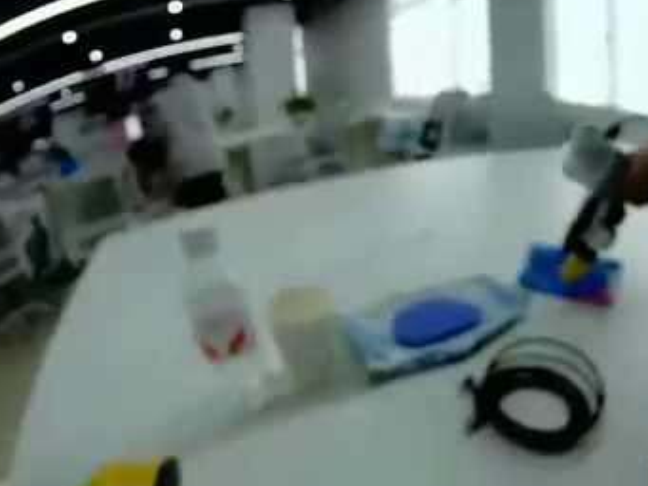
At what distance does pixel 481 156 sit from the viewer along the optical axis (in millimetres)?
1391

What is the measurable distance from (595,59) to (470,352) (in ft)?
9.121

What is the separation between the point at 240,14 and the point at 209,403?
6195 mm

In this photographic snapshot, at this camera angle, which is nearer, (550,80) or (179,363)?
(179,363)

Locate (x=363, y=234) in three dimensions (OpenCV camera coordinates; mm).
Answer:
(74, -16, 755)

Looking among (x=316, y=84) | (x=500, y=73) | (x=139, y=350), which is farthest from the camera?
(x=316, y=84)

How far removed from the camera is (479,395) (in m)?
0.308

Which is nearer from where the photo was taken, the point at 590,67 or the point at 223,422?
the point at 223,422

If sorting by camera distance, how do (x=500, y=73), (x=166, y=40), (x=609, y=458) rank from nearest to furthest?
(x=609, y=458)
(x=500, y=73)
(x=166, y=40)

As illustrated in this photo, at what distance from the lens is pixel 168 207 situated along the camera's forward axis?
2700 millimetres

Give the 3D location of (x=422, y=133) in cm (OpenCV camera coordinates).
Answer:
(68.1, -79.9, 278.2)

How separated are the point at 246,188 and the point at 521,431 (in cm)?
326.3

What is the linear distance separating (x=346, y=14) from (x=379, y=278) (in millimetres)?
5618

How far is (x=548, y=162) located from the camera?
1256 millimetres

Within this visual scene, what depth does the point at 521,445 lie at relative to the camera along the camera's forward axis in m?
0.260

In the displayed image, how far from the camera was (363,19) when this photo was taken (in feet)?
15.623

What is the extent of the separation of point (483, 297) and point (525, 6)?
3.121 m

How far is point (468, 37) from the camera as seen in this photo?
3248 millimetres

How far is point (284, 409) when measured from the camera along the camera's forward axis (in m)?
0.355

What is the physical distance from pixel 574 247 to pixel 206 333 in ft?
1.429

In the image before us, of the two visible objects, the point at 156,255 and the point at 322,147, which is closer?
the point at 156,255

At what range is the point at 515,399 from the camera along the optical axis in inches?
12.13

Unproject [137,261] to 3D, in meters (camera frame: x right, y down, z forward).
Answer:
(-0.417, 0.028, 0.832)
